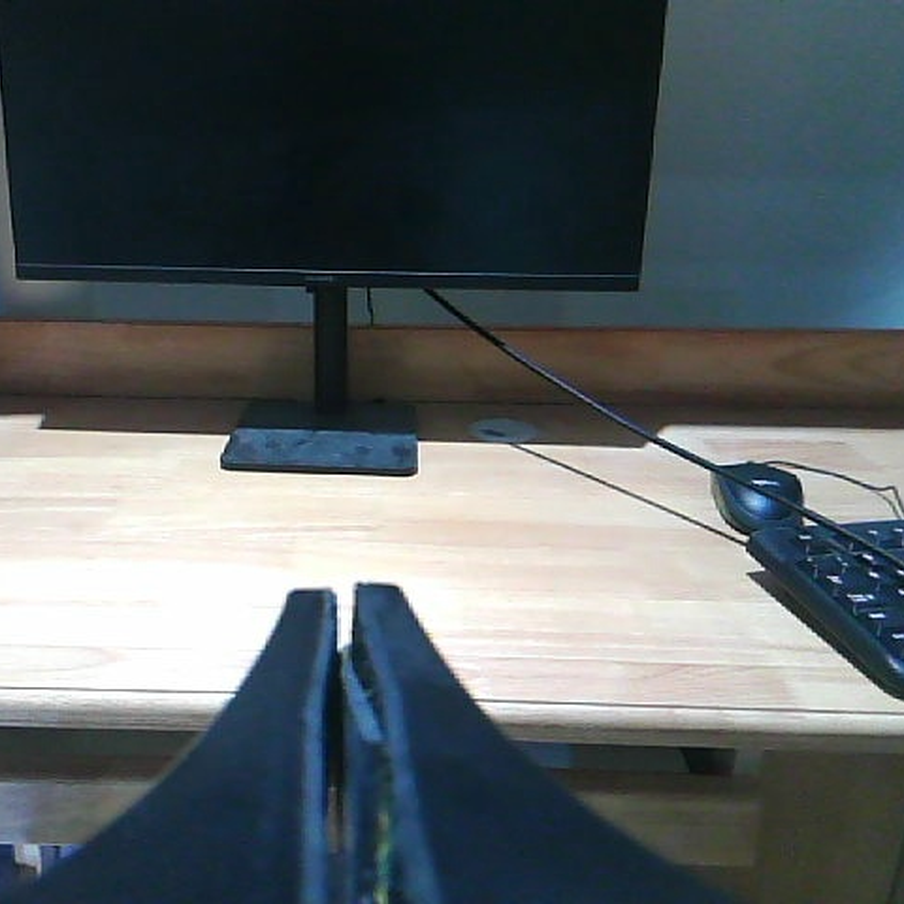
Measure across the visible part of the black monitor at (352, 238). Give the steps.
True size ≈ 53.0 cm
Edge pixels: (14, 238), (643, 238)
Apparent size = 643 − 14 = 629 px
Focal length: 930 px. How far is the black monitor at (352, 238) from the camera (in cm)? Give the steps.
Distance from the camera = focal length × true size ÷ apparent size = 930 × 53.0 ÷ 629 = 78.4 cm
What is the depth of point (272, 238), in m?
0.796
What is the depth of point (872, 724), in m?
0.499
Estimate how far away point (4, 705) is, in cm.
51.1
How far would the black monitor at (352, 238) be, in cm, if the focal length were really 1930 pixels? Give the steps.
Distance from the camera = focal length × true size ÷ apparent size = 1930 × 53.0 ÷ 629 = 162.6 cm
